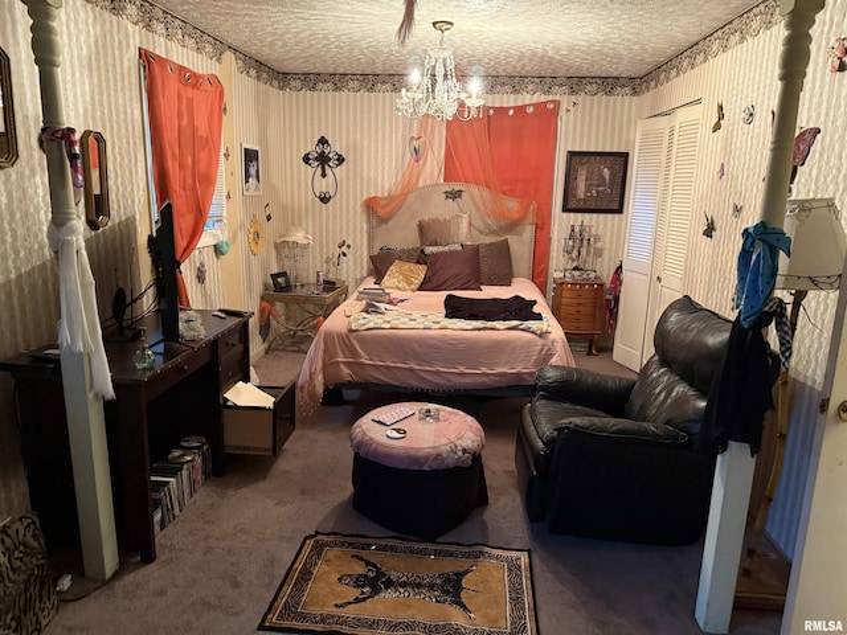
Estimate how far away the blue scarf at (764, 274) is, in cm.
188.3
